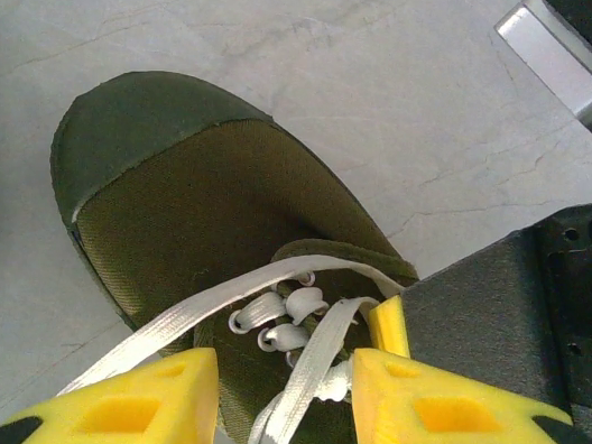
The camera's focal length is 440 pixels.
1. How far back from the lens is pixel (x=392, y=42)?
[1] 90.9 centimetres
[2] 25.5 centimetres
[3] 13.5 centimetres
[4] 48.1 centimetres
[2]
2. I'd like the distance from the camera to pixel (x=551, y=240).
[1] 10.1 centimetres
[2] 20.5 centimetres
[1]
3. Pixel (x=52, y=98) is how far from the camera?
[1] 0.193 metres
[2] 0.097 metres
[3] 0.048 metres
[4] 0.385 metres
[1]
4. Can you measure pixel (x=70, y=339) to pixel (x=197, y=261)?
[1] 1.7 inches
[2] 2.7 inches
[2]
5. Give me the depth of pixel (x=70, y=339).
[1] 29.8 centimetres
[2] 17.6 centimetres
[2]
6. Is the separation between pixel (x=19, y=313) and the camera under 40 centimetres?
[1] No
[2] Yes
[2]
